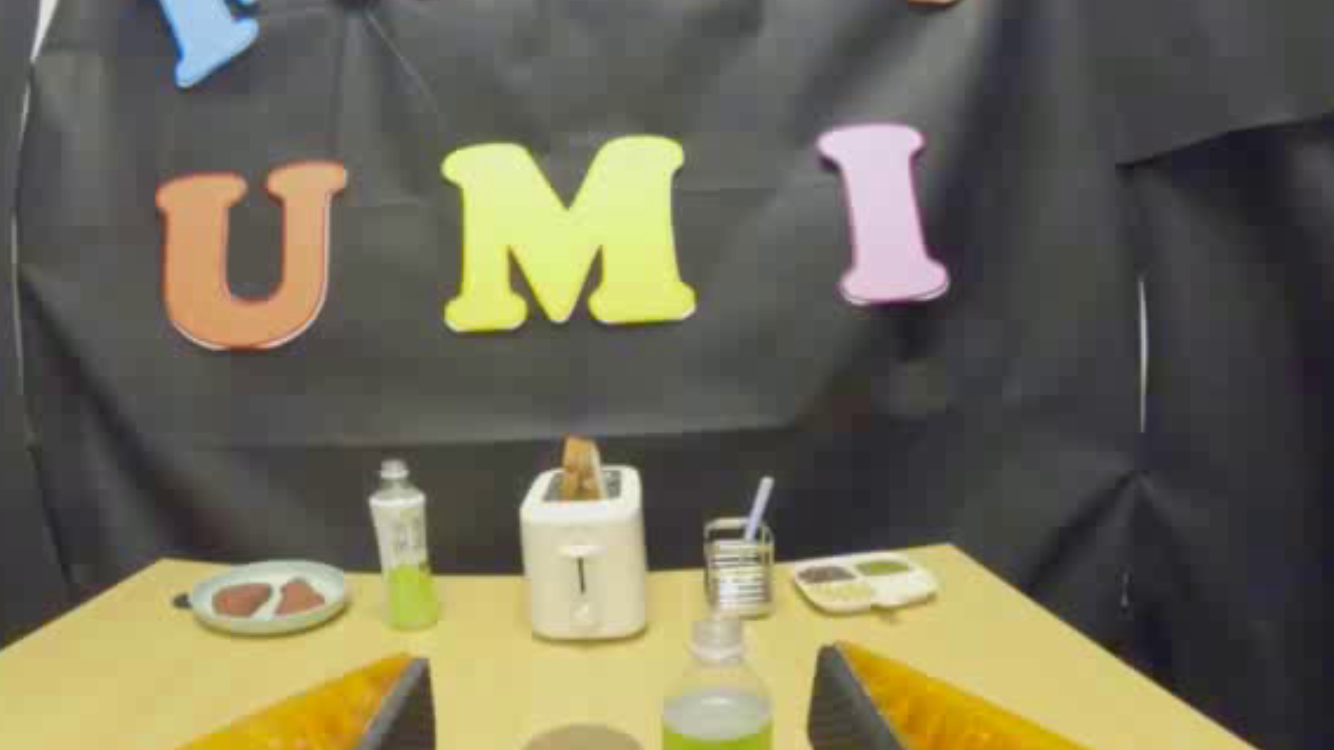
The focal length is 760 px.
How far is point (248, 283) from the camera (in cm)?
99.9
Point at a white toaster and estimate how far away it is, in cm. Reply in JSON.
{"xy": [584, 556], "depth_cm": 72.4}
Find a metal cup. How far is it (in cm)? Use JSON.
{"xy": [739, 563], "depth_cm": 78.9}
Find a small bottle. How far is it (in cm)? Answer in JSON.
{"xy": [401, 548], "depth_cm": 75.9}
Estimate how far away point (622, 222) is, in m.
1.05
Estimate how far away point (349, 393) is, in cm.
100.2
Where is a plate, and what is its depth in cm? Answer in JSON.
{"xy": [269, 598], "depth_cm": 77.6}
